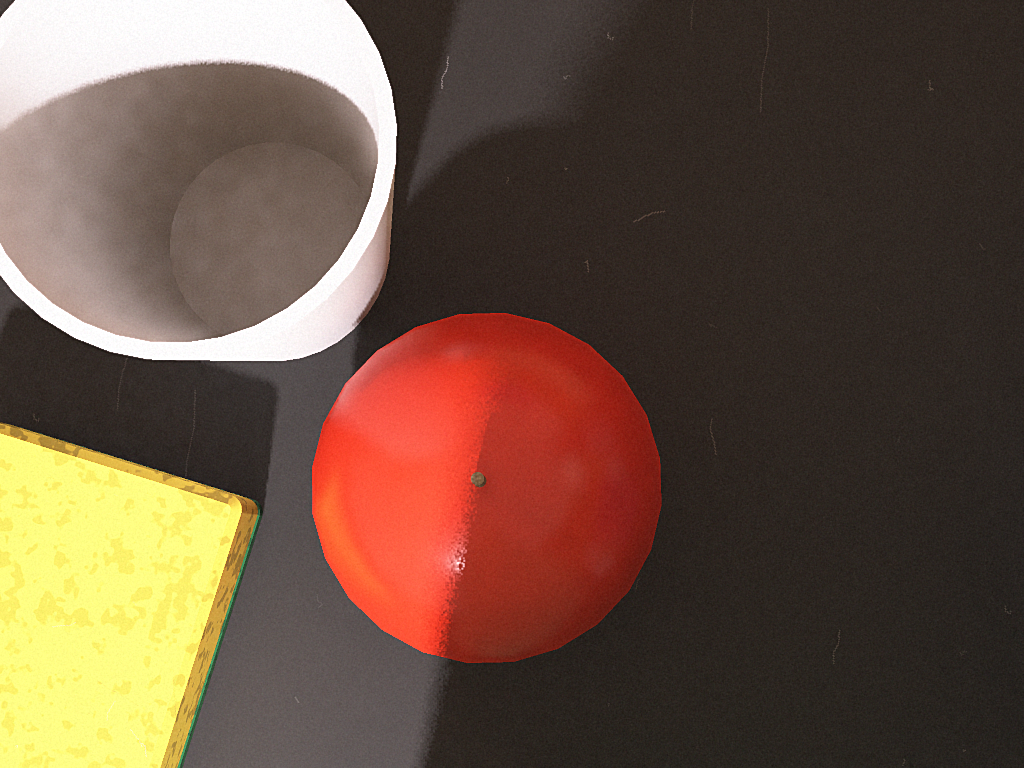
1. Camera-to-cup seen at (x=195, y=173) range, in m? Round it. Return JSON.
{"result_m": 0.43}
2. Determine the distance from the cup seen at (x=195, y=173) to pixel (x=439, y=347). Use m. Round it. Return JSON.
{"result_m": 0.09}
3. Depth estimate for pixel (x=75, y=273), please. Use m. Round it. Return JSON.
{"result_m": 0.36}
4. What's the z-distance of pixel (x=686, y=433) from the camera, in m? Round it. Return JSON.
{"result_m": 0.43}
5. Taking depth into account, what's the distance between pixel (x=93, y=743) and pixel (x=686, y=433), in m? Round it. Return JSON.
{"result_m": 0.15}
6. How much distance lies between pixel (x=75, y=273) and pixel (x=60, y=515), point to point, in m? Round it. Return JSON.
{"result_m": 0.07}
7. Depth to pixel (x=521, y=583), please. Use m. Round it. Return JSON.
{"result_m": 0.37}
